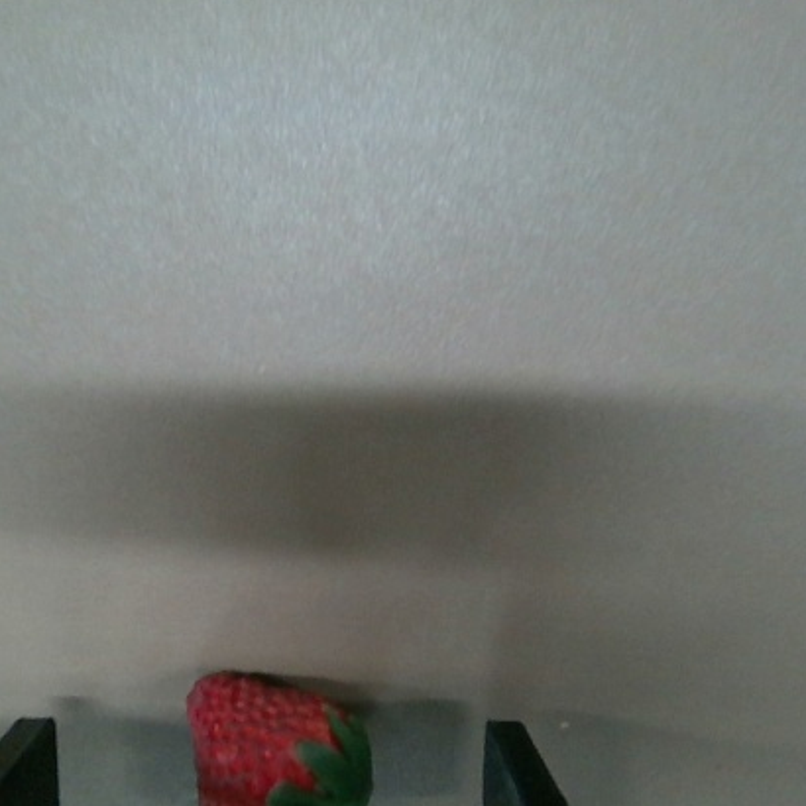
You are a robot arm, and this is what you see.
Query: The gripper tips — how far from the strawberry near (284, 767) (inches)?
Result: 1.4
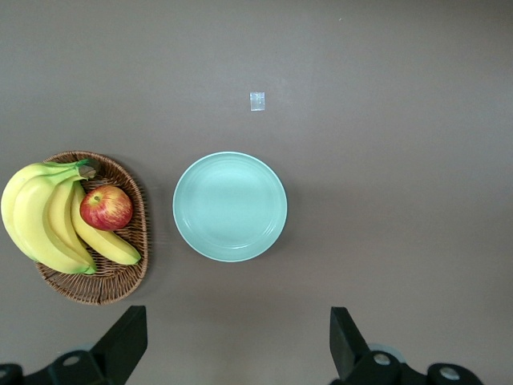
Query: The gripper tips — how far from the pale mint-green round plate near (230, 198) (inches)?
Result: 15.8
